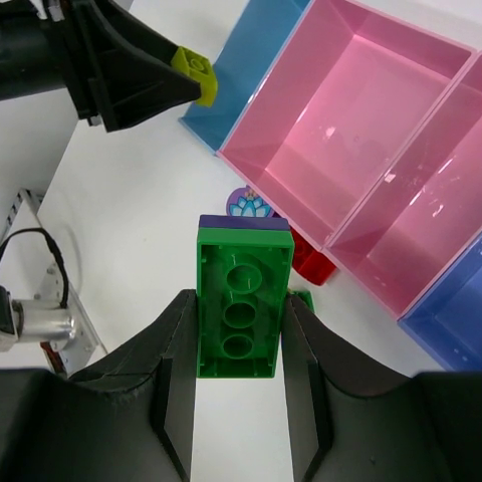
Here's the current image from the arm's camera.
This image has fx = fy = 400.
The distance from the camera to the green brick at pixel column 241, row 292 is 13.2 centimeters.
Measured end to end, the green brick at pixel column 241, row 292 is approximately 6.0 centimeters.
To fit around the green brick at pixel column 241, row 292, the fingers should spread 3.0 centimeters.
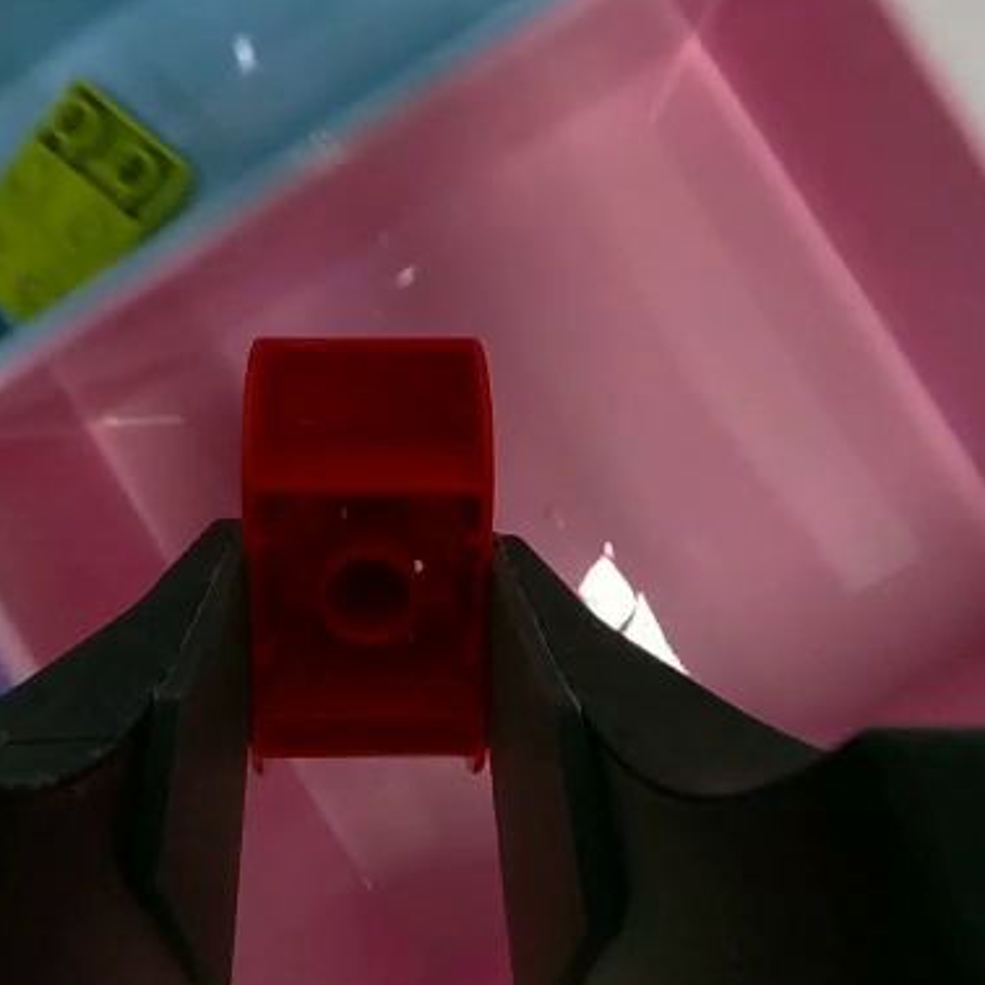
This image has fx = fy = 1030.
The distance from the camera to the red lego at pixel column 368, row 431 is 13.8 centimeters.
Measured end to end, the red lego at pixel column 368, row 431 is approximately 5.5 centimeters.
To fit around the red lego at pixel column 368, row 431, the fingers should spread 3.1 centimeters.
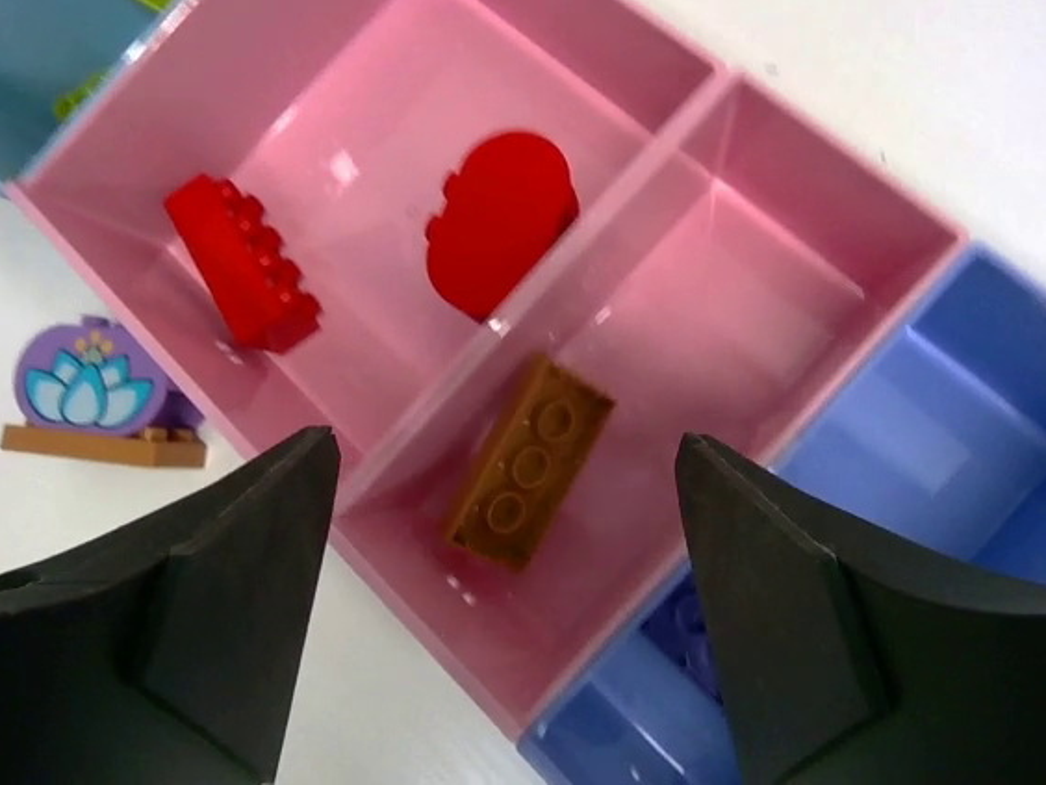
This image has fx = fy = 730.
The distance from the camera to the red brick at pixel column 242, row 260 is 25.3 centimeters.
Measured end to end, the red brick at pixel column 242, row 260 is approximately 7.0 centimeters.
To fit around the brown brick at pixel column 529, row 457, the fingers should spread 3.2 centimeters.
